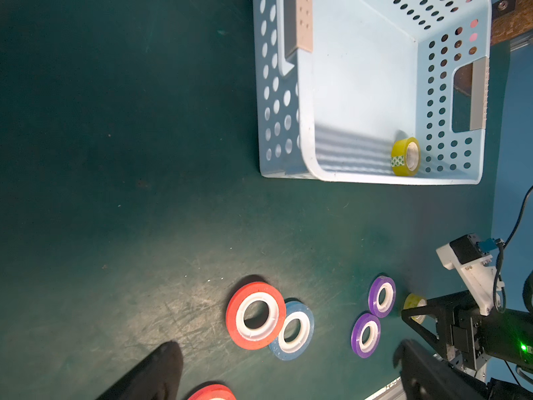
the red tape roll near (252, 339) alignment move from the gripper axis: Left: 3.5 cm, down: 9.5 cm.
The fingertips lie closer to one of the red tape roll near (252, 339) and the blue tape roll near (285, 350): the red tape roll.
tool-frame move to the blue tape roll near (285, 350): Left: 0.6 cm, down: 13.0 cm, forward: 7.9 cm.
